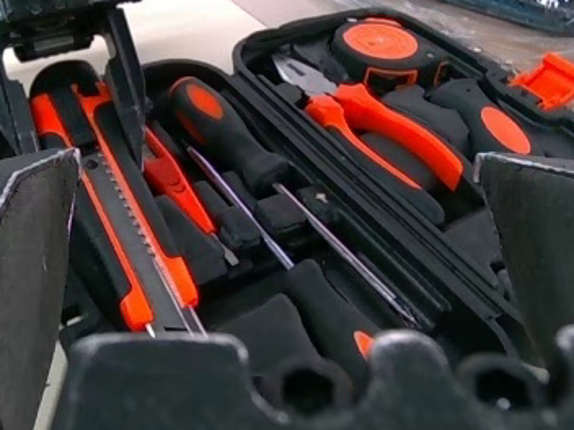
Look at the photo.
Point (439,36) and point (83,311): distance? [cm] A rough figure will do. about 28 centimetres
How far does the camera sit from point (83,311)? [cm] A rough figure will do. about 24 centimetres
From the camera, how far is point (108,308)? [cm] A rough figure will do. about 24 centimetres
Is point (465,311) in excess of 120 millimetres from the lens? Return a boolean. true
